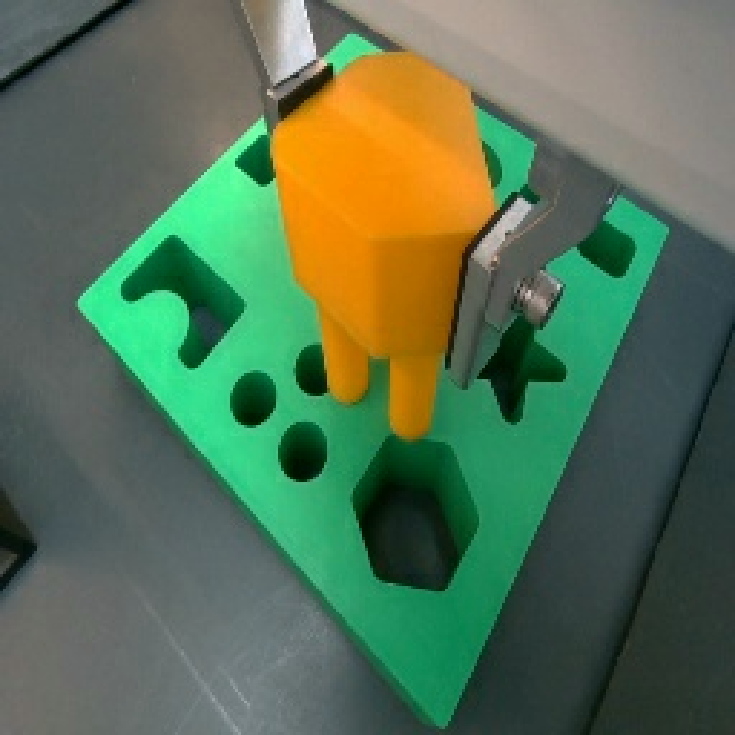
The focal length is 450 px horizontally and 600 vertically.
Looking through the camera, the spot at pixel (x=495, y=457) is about 19.5 cm away.
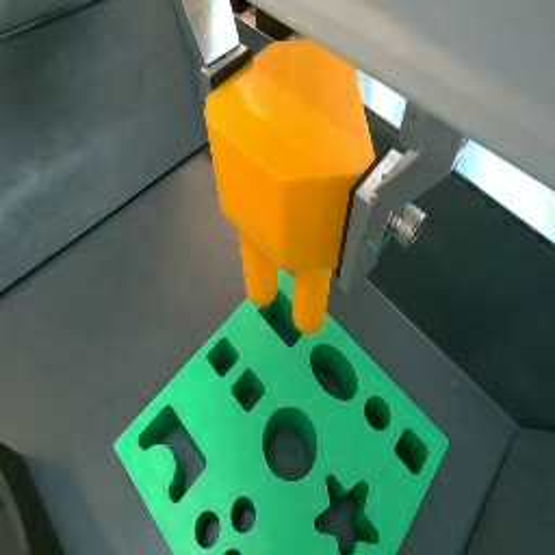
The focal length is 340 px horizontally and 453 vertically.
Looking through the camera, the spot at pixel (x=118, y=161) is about 49.9 cm away.
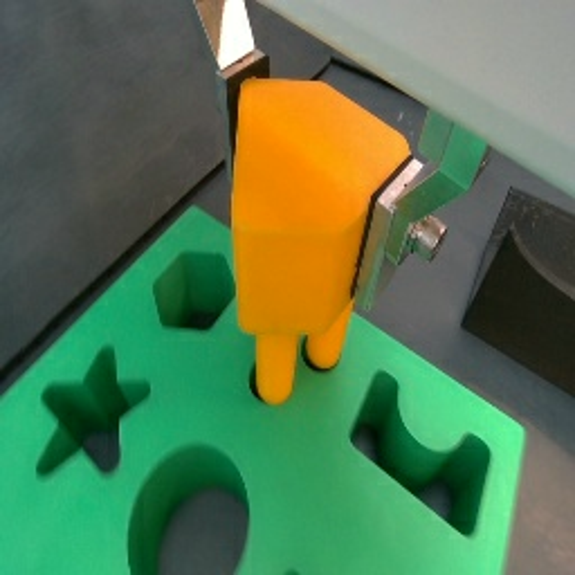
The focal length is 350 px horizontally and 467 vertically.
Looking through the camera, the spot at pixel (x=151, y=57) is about 31.6 cm away.
